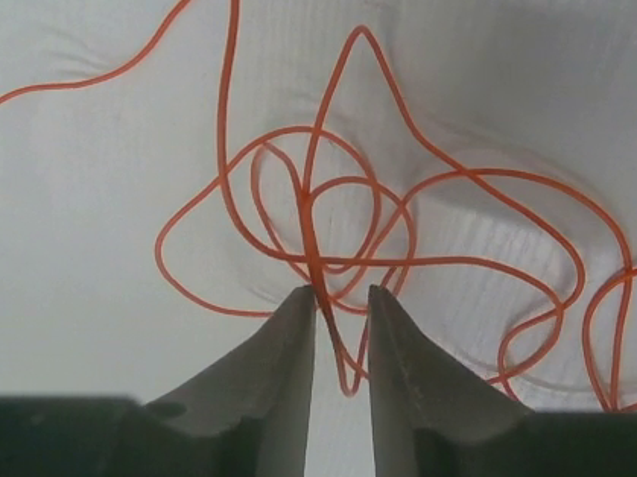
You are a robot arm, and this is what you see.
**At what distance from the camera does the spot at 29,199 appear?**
26.6 centimetres

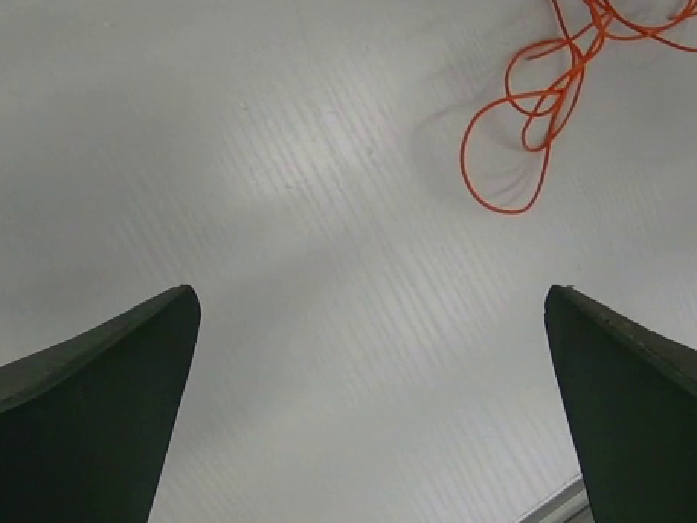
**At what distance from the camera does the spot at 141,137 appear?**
25.1 centimetres

